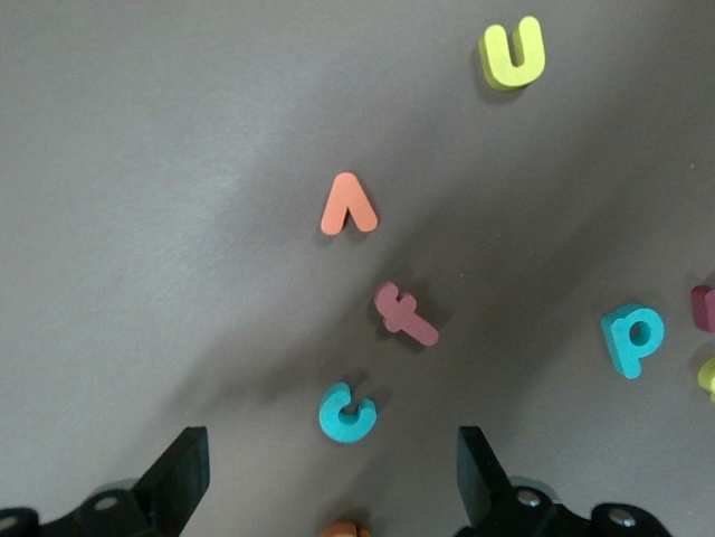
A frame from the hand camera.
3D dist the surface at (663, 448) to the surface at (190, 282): 24 centimetres
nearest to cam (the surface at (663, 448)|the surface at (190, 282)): the surface at (190, 282)
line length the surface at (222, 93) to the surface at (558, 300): 17 centimetres
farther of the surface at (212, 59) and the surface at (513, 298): the surface at (513, 298)
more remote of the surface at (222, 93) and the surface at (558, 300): the surface at (558, 300)
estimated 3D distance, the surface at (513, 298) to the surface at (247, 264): 12 centimetres
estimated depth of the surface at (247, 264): 18 centimetres
